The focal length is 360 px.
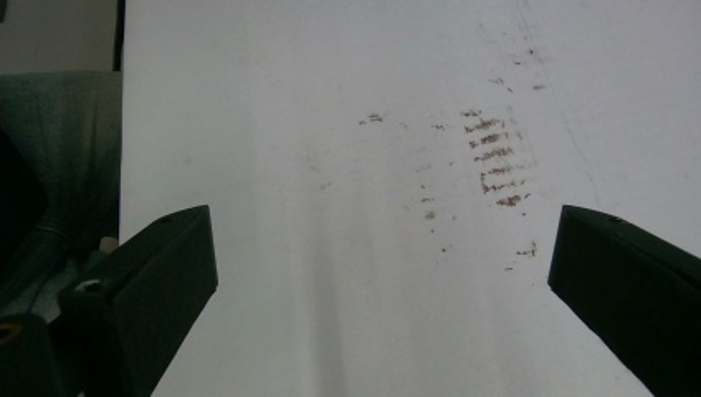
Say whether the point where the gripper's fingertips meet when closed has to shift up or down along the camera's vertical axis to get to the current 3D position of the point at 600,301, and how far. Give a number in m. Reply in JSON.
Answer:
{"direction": "down", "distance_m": 0.017}

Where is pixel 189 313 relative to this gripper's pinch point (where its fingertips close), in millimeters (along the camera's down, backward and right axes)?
(19, 32, -45)

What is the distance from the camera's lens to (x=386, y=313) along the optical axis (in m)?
0.206

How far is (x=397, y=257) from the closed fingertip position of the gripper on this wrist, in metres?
0.110

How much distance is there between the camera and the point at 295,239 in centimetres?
21.5

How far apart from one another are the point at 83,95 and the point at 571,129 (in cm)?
51.6

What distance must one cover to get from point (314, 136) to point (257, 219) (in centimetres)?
6.6

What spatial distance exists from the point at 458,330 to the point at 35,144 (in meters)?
0.444

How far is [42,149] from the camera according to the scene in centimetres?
37.4

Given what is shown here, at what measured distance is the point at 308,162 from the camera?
230 mm

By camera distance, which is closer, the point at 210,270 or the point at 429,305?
the point at 210,270

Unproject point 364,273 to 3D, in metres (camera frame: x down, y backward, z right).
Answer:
(0.045, -0.212, 0.009)

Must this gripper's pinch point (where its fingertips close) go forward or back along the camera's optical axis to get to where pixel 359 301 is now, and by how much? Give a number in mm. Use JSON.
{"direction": "forward", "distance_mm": 94}

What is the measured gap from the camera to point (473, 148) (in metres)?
0.243

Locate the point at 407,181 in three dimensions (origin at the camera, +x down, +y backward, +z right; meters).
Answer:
(-0.011, -0.232, 0.037)

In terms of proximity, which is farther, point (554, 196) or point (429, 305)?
point (554, 196)

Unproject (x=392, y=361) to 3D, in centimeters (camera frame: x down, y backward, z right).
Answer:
(9.1, -19.8, 2.4)

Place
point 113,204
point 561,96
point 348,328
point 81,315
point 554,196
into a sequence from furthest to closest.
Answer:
point 113,204 > point 561,96 > point 554,196 > point 348,328 > point 81,315

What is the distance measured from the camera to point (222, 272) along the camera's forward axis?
0.206 metres

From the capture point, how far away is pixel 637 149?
25.4 centimetres

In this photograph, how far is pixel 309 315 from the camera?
202 mm

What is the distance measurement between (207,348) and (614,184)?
0.910 ft

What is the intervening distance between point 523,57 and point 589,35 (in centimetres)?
6.4

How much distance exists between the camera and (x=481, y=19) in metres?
0.278

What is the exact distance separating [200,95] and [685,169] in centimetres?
34.0

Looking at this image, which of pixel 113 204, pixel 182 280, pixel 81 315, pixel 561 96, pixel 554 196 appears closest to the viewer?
pixel 81 315

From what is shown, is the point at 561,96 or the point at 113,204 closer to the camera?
the point at 561,96
